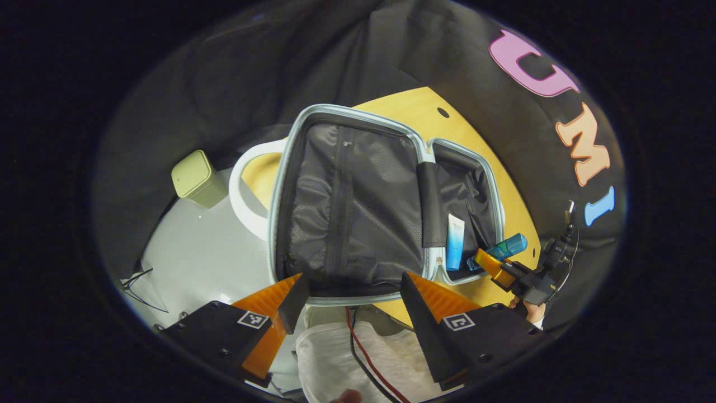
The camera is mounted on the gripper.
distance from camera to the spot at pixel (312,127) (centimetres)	26.7
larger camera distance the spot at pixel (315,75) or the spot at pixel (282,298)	spot at pixel (315,75)
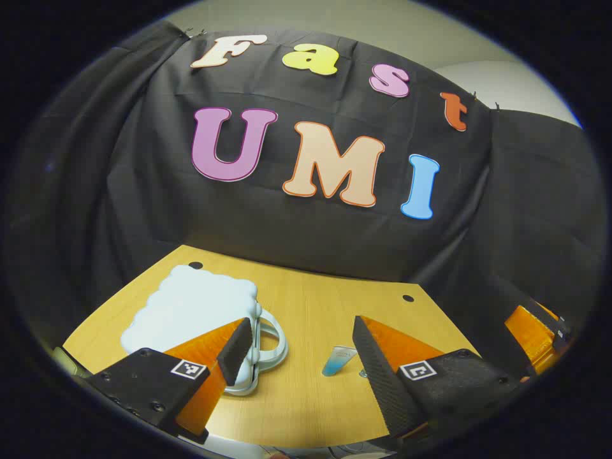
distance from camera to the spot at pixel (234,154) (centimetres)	63.8
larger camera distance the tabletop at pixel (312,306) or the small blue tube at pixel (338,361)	tabletop
